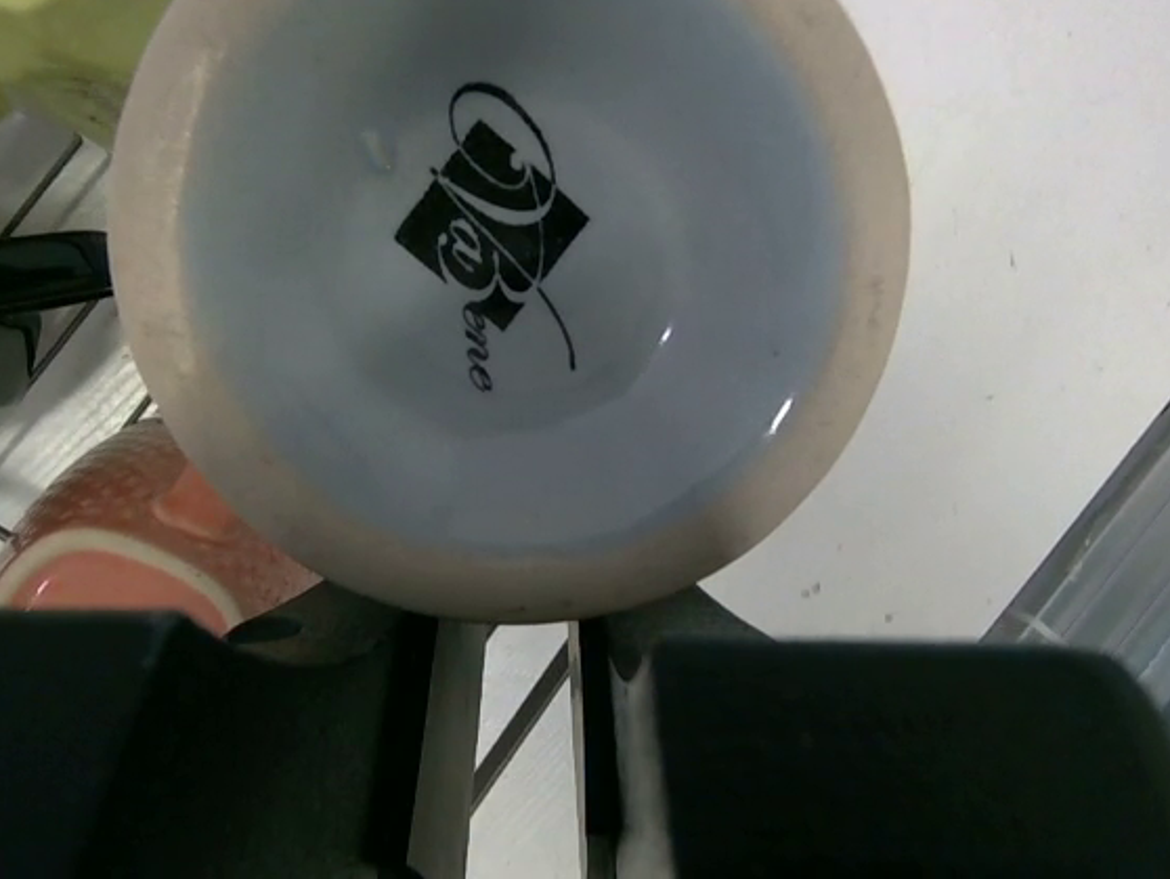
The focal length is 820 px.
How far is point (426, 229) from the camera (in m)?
0.07
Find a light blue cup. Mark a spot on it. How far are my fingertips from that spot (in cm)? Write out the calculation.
Where the fingertips would meet: at (530, 478), depth ~ 14.9 cm
Light blue cup: at (508, 227), depth ~ 7.4 cm
Ahead = object depth - fingertip depth = 7.4 - 14.9 = -7.5 cm
Right of the fingertips ~ 0.1 cm
Down from the fingertips ~ -3.1 cm
Distance = sqrt(ahead**2 + right**2 + down**2) = sqrt((-7.5)**2 + 0.1**2 + (-3.1)**2) = 8.1 cm
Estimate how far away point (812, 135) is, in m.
0.07
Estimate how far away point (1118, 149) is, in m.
0.36
